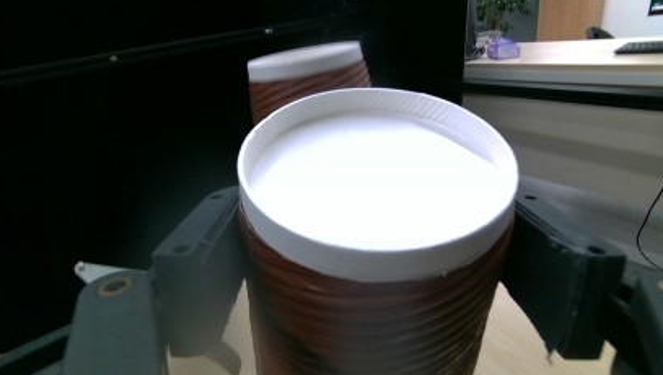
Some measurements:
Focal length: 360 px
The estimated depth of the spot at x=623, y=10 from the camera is 356.1 cm.
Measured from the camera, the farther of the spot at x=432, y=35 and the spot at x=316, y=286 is the spot at x=432, y=35.
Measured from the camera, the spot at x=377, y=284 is 6.6 cm away.
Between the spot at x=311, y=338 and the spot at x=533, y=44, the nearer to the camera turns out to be the spot at x=311, y=338.
